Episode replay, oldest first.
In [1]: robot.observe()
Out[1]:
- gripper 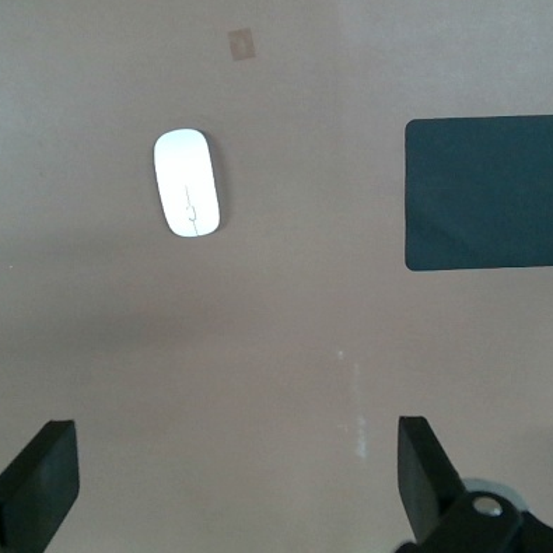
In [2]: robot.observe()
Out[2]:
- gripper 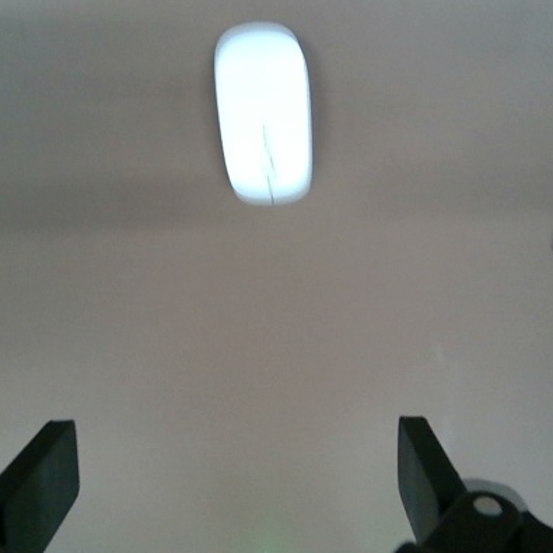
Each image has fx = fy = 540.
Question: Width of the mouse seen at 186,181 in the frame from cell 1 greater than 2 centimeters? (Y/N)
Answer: Y.

